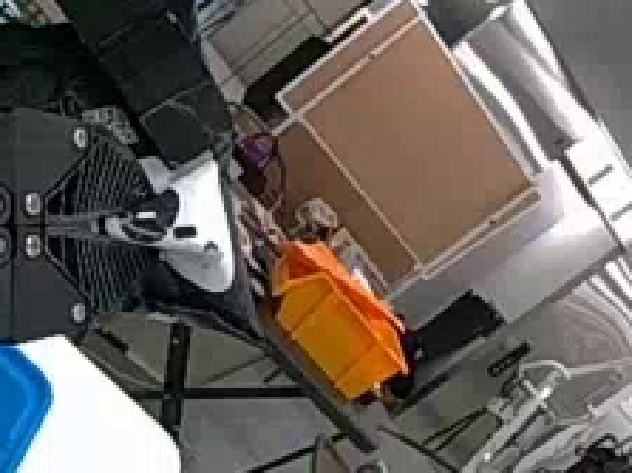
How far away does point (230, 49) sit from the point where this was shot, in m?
5.695 m

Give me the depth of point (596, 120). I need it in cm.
440.4 cm

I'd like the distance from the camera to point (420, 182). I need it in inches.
141.8 in

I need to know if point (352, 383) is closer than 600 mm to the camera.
no

